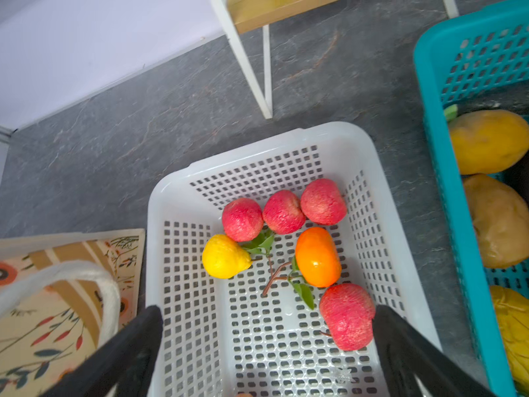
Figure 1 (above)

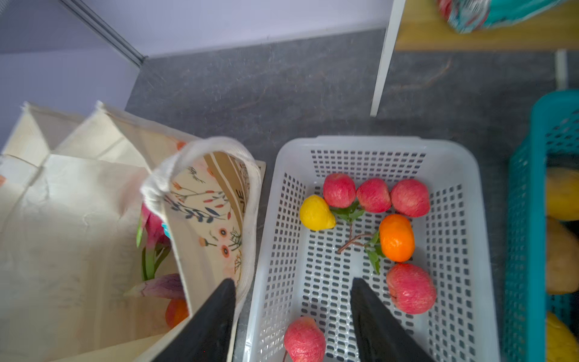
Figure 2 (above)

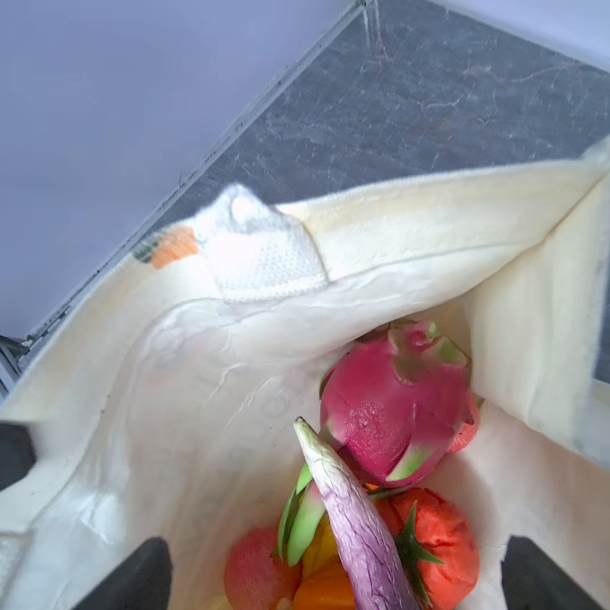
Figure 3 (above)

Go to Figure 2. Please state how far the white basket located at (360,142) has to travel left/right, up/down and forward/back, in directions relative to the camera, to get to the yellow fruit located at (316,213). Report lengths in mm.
Left by 61 millimetres, down by 102 millimetres and forward by 35 millimetres.
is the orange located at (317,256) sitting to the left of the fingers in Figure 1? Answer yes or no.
No.
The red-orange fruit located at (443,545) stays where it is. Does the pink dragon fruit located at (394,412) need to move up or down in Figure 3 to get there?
Down.
